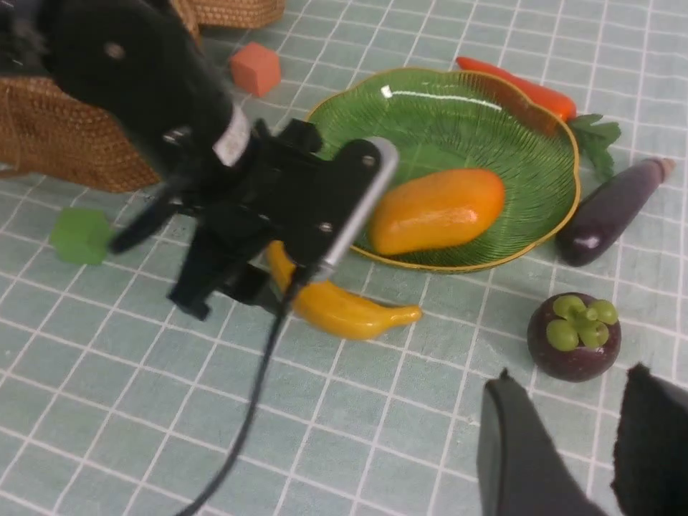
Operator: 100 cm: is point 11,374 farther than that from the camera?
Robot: no
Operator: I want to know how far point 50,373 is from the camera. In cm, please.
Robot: That's 50.2 cm.
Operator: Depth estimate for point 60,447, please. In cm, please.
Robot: Roughly 46.5 cm.
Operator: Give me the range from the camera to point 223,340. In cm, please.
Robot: I'd estimate 51.6 cm.
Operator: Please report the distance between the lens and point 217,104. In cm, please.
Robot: 32.0 cm or so.
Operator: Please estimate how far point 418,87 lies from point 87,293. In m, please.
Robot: Around 0.369 m, point to point.
